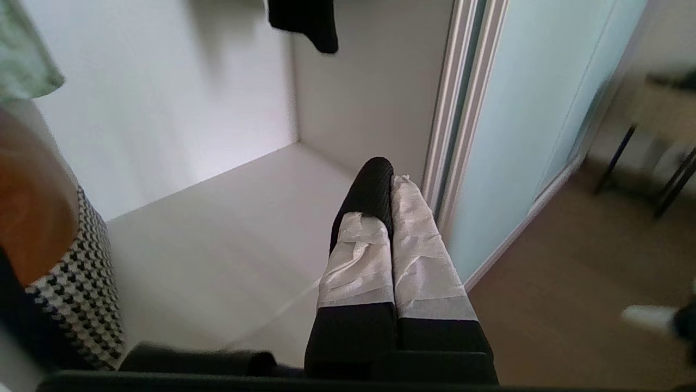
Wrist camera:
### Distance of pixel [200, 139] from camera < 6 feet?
Yep.

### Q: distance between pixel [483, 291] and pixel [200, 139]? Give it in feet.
3.9 feet.

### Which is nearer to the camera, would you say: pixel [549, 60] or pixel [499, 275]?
Pixel [549, 60].

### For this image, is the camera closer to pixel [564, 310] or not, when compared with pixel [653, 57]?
Yep.

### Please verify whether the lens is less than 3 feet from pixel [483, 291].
Nope.

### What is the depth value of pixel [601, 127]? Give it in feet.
6.5 feet.

